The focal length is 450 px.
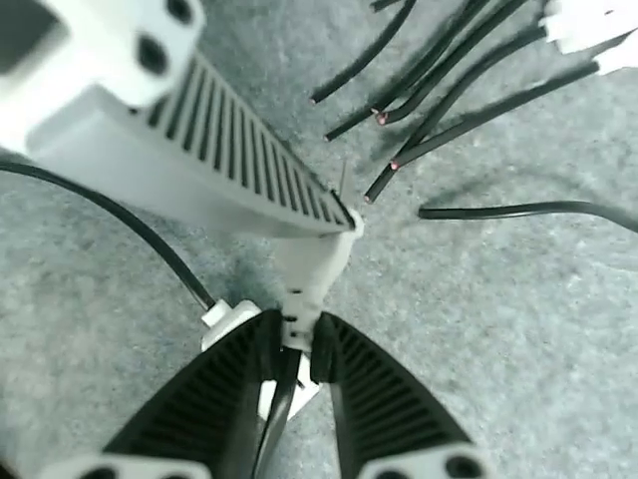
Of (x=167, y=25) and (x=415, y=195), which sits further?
(x=415, y=195)

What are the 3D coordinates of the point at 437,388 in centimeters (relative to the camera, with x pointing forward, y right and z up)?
(21.2, 5.0, -6.9)

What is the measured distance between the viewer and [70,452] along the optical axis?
192 millimetres

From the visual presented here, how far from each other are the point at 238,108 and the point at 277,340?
0.059 meters

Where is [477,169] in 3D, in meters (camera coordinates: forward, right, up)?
(0.218, 0.071, 0.034)

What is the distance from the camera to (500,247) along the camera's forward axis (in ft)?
0.714

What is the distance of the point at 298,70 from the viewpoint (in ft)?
0.682

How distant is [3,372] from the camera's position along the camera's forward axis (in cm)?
18.9

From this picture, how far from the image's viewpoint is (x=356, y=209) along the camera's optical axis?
0.691 feet

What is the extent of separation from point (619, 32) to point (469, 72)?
0.259 ft

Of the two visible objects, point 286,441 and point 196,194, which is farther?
point 286,441

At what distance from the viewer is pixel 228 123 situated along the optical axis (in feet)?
0.294

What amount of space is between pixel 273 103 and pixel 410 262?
98 millimetres

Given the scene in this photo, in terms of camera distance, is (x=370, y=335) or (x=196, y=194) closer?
(x=196, y=194)

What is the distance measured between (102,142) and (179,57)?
0.018m

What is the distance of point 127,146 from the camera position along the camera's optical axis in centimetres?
7.1

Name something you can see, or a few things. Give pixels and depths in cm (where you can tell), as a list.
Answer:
- trailing black cable (154, 239)
- carpet (519, 330): 21.7 cm

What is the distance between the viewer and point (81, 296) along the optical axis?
0.194 metres
